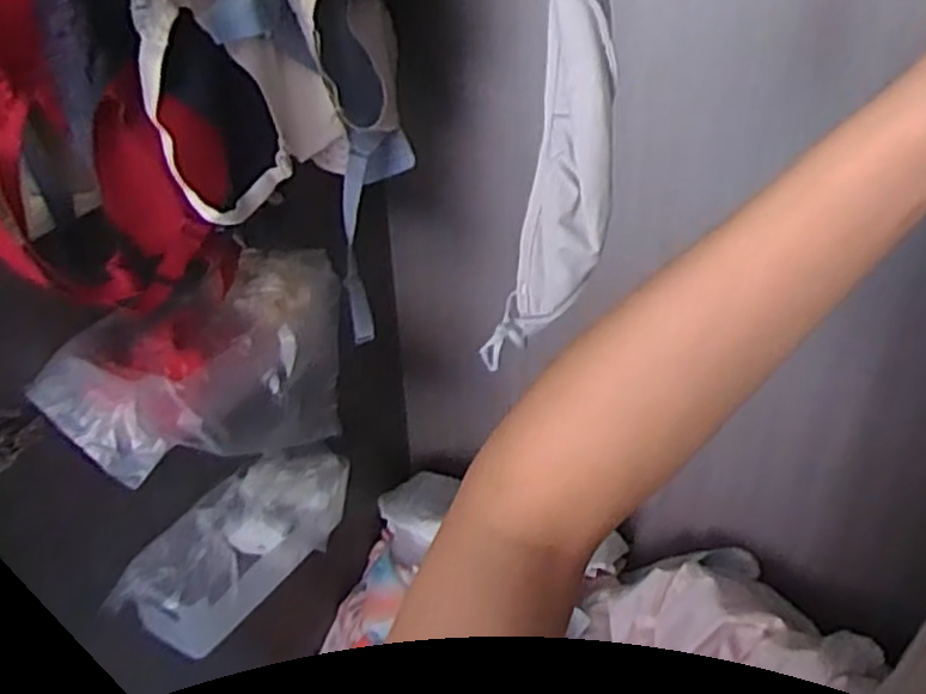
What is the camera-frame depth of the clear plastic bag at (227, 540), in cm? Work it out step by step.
Edges: (145, 630), (336, 454)
True span across the view: about 28.1 cm
Span in the image = sqrt((336 - 145)^2 + (630 - 454)^2) = 260 px
Focal length: about 800 px
Distance = focal length * true span / span in the image = 800 * 28.1 / 260 = 86.5 cm
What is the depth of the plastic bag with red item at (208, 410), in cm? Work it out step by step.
Edges: (25, 396), (338, 317)
True span across the view: about 29.2 cm
Span in the image = sqrt((338 - 25)^2 + (396 - 317)^2) = 323 px
Distance = focal length * true span / span in the image = 800 * 29.2 / 323 = 72.3 cm
